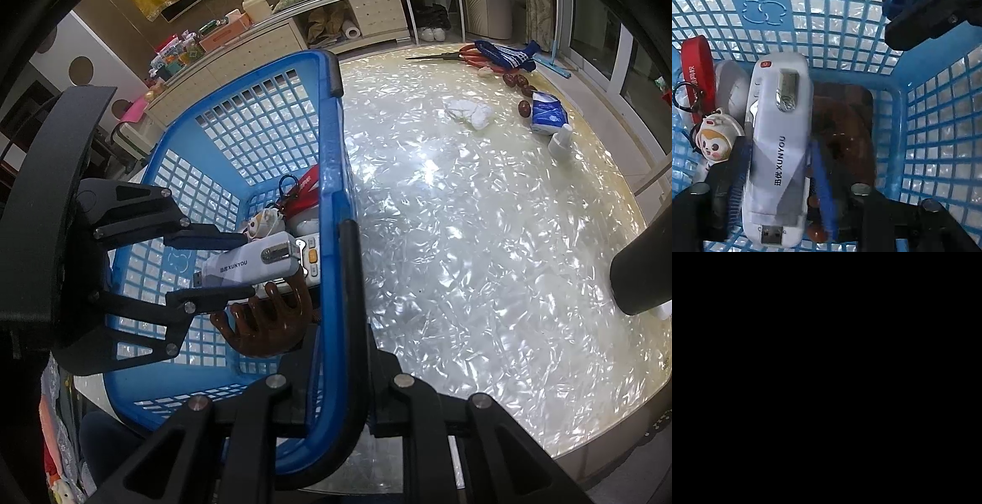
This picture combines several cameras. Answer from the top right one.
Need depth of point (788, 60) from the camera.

0.129 m

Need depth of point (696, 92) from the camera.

0.141 m

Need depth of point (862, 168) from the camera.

0.152 m

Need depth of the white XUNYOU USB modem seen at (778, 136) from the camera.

0.116 m

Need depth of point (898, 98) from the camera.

0.189 m

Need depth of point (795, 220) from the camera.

0.119 m

